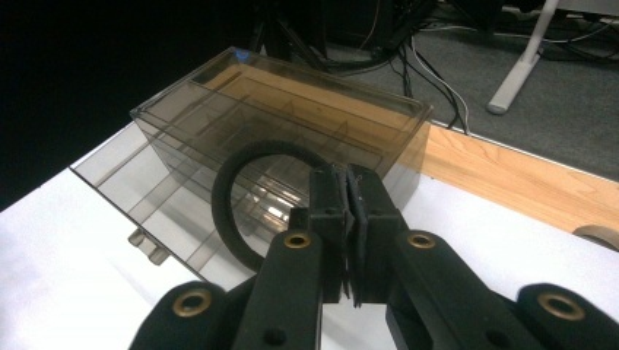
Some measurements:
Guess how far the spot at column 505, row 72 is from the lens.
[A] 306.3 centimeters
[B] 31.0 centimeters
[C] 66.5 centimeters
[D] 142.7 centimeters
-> [D]
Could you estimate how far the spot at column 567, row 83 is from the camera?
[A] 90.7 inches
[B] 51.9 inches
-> [B]
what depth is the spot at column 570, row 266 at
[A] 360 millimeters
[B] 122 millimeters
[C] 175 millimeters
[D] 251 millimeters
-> [D]
